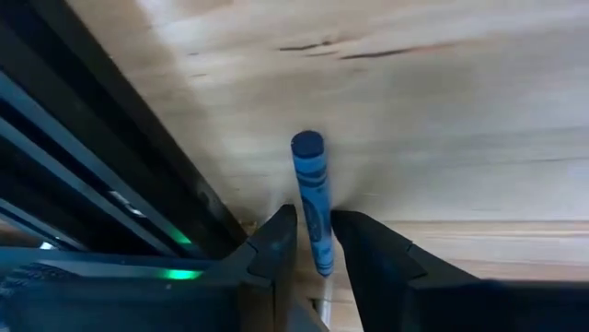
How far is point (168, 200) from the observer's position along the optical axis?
8.7 centimetres

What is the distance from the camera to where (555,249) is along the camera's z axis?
94 mm

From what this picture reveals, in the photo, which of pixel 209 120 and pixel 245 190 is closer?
pixel 209 120

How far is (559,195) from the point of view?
73mm

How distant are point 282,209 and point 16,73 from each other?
2.79 inches

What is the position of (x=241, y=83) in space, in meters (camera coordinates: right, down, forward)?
(-0.011, -0.018, 0.061)

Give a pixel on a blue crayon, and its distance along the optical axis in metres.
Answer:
(311,189), 0.079 metres

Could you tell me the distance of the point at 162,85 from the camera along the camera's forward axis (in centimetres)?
6.5

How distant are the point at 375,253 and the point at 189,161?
5.7 cm

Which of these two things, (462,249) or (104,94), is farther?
(462,249)

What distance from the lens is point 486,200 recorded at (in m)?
0.080

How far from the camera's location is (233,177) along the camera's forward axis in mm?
90

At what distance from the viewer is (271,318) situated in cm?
5.1

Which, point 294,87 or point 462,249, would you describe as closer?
point 294,87

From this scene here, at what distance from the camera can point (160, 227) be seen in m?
0.094

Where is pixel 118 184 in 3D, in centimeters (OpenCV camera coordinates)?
(-4.6, 0.4, 7.6)

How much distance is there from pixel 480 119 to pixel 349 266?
5.8cm

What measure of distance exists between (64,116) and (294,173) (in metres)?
0.054
